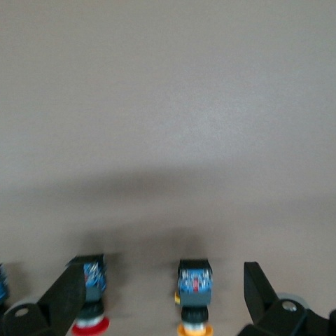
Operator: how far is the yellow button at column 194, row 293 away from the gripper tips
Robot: 0.135m.
